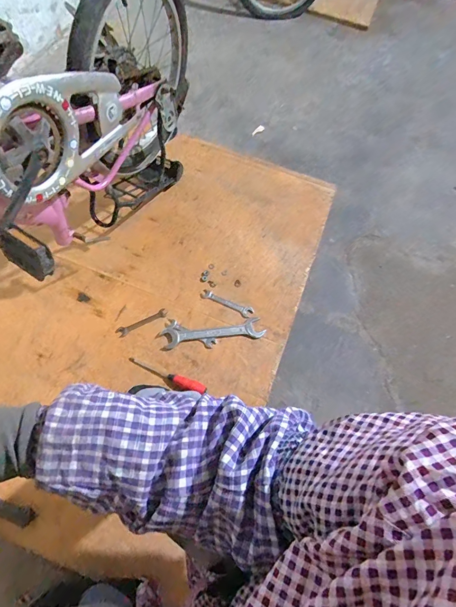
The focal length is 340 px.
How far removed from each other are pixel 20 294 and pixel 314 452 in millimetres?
941

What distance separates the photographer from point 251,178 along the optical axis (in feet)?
3.74

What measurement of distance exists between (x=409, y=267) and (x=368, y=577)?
112.3 cm

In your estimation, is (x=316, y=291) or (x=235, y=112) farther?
(x=235, y=112)

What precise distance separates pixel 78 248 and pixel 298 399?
30.63 inches

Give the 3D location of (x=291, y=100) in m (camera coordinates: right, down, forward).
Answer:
(0.248, -0.797, 1.332)

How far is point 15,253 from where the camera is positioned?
0.55m

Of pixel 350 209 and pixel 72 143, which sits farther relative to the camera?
pixel 350 209

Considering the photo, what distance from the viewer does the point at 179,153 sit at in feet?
3.96

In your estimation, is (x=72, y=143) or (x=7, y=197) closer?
(x=7, y=197)

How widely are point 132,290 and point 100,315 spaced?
113 mm

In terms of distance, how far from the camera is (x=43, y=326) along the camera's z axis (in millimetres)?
918

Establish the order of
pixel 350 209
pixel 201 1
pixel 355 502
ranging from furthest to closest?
pixel 201 1 > pixel 350 209 > pixel 355 502

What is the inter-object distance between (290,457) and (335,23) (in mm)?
2102

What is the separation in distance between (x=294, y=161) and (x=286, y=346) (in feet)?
2.35

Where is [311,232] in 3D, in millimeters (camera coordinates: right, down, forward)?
(278, -236, 1128)

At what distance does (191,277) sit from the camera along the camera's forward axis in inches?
39.61

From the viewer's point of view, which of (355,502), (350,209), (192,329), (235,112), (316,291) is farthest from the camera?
(235,112)

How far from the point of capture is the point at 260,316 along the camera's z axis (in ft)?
3.19

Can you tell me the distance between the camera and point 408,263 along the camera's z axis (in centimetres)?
111.4

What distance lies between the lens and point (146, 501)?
0.31 meters

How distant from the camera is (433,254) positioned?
1096mm

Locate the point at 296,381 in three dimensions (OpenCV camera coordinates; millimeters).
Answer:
(191, 219, 952)
